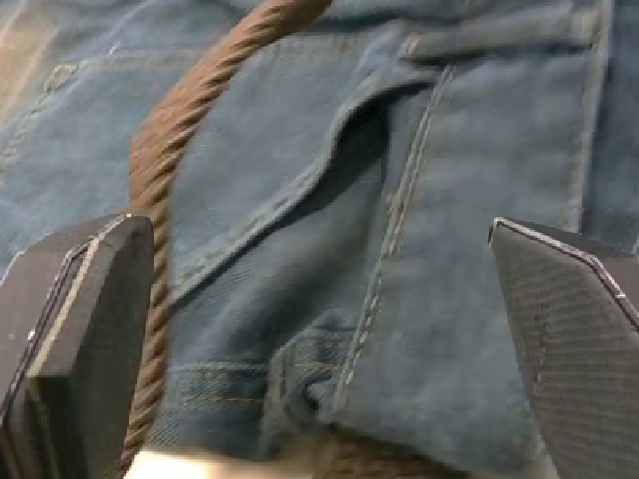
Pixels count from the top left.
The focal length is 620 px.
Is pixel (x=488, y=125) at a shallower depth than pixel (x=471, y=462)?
no
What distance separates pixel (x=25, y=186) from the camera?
28.4 centimeters
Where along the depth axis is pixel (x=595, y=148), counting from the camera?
17.7 centimeters
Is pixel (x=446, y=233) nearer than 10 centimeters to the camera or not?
no
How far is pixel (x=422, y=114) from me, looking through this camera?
20.6 centimeters
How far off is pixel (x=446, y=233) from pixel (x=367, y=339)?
3.8 centimeters
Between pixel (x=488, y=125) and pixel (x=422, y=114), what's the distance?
2.3 centimeters
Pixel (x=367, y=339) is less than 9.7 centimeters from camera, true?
no
